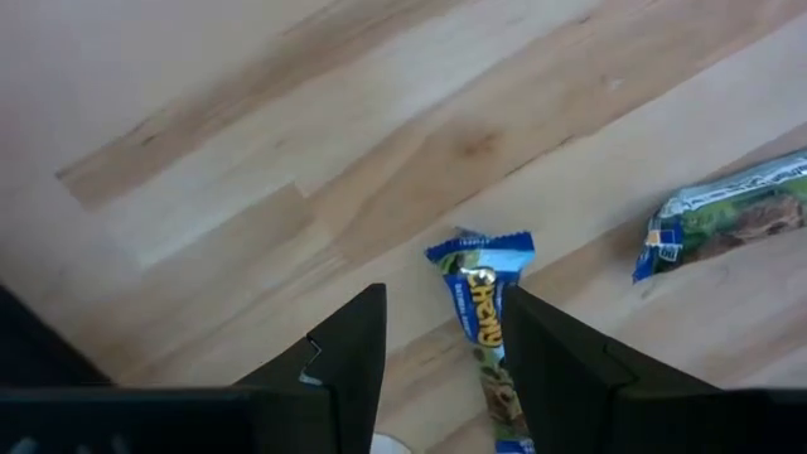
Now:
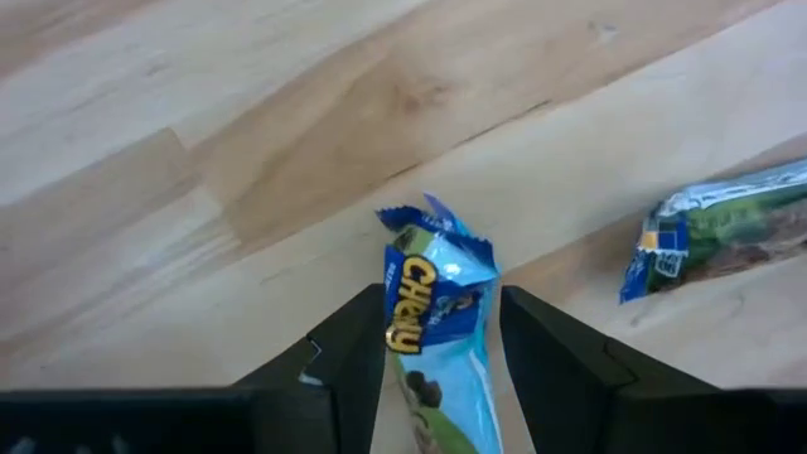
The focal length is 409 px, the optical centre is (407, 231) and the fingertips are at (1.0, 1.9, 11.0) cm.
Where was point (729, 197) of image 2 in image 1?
[712, 200]
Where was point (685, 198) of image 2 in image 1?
[679, 202]
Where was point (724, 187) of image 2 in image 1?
[709, 191]
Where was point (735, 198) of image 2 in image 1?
[716, 201]
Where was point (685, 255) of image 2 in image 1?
[680, 247]
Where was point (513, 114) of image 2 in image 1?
[546, 148]
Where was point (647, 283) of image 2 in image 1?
[653, 266]
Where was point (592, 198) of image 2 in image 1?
[609, 204]
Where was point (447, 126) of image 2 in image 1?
[498, 162]
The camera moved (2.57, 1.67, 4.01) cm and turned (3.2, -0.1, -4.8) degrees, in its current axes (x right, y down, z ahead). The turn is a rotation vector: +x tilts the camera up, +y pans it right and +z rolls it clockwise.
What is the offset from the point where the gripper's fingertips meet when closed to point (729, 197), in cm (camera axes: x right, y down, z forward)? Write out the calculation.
Same point in image 1: (712, 200)
Lens distortion: small
With the camera's turn undone = (712, 200) rotated by (-3.2, 0.1, 4.8) degrees = (713, 248)
Disparity in y = 248 − 197 = 51 px
Pixels from centre = 248 − 231 = 17 px
Depth = (focal length × move down − pixels from centre × move ahead) ÷ disparity = (409 × 1.67 − 17 × 4.01) ÷ 51 = (683.03 − 68.17) ÷ 51 = 614.86 ÷ 51 = 12.1 cm
Right of the camera ≈ 9.7 cm
Down from the camera ≈ -1.0 cm
From the fingertips = (right, down, depth) − fingertips = (9.7, -1.0, 12.1) − (1.0, 1.9, 11.0) = (8.7, -2.9, 1.1) cm
Between the fingers? no
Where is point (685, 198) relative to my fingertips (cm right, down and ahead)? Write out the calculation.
Same point in image 1: (679, 202)
Lens distortion: small
With the camera's turn undone = (679, 202) rotated by (-3.2, 0.1, 4.8) degrees = (680, 248)
Disparity in y = 248 − 198 = 50 px
Pixels from centre = 248 − 231 = 17 px
Depth = (focal length × move down − pixels from centre × move ahead) ÷ disparity = (409 × 1.67 − 17 × 4.01) ÷ 50 = (683.03 − 68.17) ÷ 50 = 614.86 ÷ 50 = 12.3 cm
Right of the camera = (x − centre x) × depth ÷ focal length = (685 − 407) × 12.3 ÷ 409 = 8.4 cm
Down from the camera = (y − centre y) × depth ÷ focal length = (198 − 231) × 12.3 ÷ 409 = -1.0 cm
From the fingertips = (right, down, depth) − fingertips = (8.4, -1.0, 12.3) − (1.0, 1.9, 11.0) = (7.4, -2.9, 1.3) cm
Between the fingers? no
